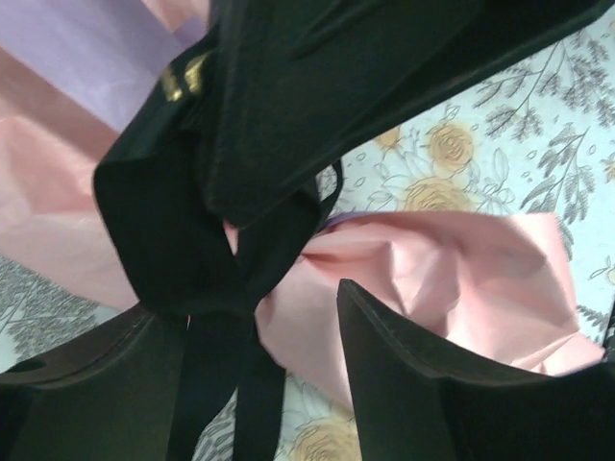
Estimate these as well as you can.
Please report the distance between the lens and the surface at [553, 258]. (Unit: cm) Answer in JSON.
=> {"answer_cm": 13.8}
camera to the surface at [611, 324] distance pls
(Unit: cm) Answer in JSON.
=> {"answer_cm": 24.0}
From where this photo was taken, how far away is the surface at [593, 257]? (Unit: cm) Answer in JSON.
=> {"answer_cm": 24.7}
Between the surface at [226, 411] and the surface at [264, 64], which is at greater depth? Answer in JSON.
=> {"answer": "surface at [226, 411]"}
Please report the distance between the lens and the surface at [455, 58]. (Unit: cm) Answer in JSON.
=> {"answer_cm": 7.7}
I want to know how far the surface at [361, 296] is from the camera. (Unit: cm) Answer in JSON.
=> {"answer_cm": 12.5}
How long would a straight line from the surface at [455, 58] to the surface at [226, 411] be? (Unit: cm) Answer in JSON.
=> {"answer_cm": 19.6}
